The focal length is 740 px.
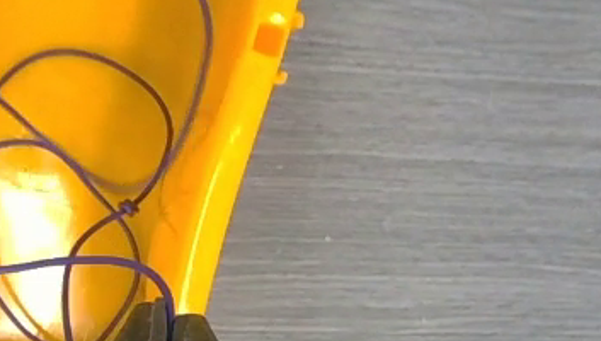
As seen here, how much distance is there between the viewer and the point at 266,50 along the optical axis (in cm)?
18.3

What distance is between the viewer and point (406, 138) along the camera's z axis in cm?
27.8

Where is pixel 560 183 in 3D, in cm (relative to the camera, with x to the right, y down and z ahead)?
(9.6, 0.6, 29.5)

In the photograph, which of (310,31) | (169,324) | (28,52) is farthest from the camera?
(310,31)

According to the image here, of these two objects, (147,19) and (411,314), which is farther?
(411,314)

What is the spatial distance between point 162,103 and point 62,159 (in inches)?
1.55

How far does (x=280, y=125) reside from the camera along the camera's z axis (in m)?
0.265

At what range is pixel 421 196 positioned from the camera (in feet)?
0.923

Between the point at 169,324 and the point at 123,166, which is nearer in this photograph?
the point at 169,324

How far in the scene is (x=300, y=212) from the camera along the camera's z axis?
27.0 cm

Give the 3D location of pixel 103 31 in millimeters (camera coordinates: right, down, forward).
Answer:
(-66, -46, 244)

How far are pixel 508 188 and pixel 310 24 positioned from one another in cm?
9.6

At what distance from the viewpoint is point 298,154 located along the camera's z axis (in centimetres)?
26.8

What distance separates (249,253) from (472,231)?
8.5cm

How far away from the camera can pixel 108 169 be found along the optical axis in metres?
0.248

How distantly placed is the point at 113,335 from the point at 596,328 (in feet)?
0.619

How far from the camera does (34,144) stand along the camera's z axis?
242mm

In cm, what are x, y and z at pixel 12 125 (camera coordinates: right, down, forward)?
(-9.7, -1.6, 23.9)

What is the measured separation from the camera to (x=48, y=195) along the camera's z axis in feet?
0.800

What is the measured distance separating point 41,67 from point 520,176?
0.178 meters

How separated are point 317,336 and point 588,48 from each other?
0.144 metres

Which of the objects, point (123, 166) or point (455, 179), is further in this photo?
point (455, 179)

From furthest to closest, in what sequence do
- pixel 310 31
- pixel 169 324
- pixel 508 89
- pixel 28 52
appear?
1. pixel 508 89
2. pixel 310 31
3. pixel 28 52
4. pixel 169 324
